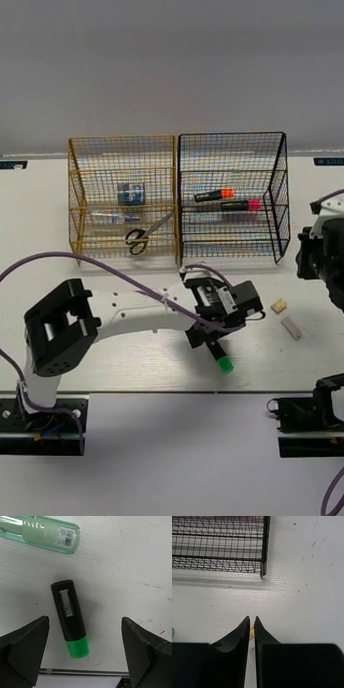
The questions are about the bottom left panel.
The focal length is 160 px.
| the green-capped highlighter at pixel <69, 618> distance from fingertips (centimeters) | 3.8 |
